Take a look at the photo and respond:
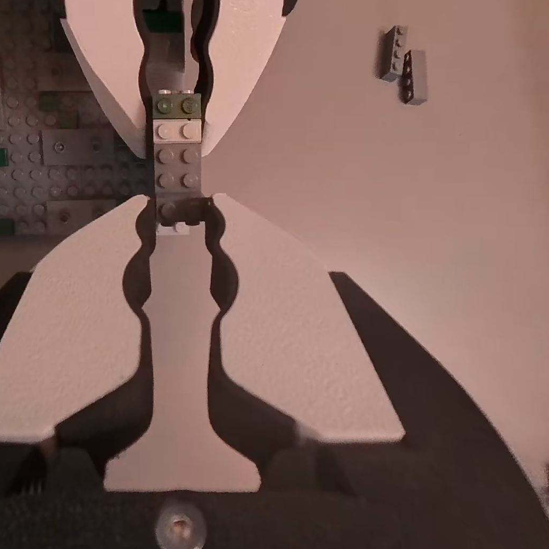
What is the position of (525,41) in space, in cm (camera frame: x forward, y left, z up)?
(31.4, -16.2, 15.9)

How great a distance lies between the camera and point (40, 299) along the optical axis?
8.0 cm

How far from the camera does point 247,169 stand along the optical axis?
0.781 ft

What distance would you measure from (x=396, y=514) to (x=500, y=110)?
30.3cm

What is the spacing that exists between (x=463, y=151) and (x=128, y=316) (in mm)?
267

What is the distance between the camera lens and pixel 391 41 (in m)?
0.272

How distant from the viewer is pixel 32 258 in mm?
194

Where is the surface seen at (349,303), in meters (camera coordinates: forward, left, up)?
(0.094, -0.014, -0.005)

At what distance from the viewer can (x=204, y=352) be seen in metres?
0.225

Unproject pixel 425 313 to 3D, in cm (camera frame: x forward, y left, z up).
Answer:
(27.3, -8.1, -1.9)

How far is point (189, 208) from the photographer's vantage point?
5.14 inches

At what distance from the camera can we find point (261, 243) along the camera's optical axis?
0.106m

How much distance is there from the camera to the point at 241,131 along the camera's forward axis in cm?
23.8

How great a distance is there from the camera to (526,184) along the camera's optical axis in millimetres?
305

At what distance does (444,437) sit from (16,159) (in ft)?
0.596
